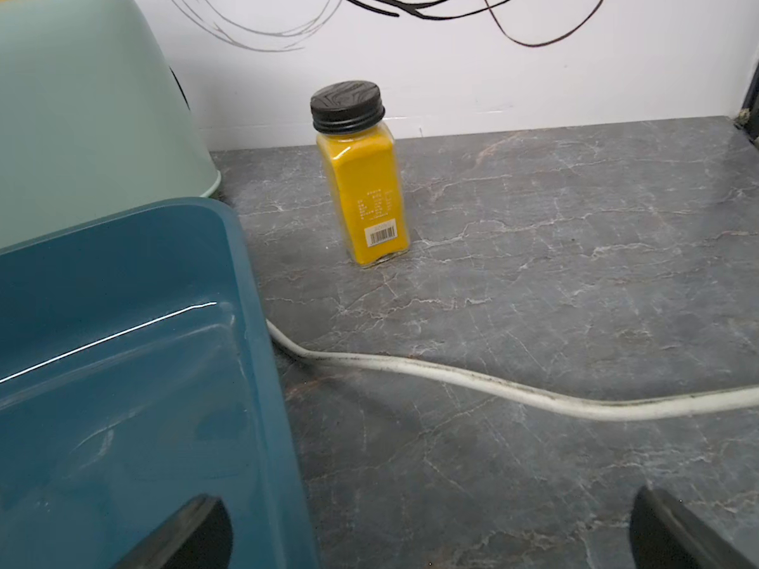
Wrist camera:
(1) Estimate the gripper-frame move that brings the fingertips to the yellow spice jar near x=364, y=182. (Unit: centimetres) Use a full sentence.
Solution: My fingers reach the yellow spice jar near x=364, y=182 once I move 4.3 cm left, 1.6 cm up and 19.6 cm forward.
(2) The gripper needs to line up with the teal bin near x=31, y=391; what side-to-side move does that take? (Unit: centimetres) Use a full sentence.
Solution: The left-right offset of the teal bin near x=31, y=391 with respect to the end effector is 23.3 cm left.
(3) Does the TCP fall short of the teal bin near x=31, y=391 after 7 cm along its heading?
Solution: yes
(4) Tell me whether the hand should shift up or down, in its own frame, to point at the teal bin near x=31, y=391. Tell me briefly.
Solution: Move down.
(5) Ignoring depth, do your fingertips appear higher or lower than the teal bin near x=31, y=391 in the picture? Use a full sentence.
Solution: In the picture, the fingertips appear lower than the teal bin near x=31, y=391.
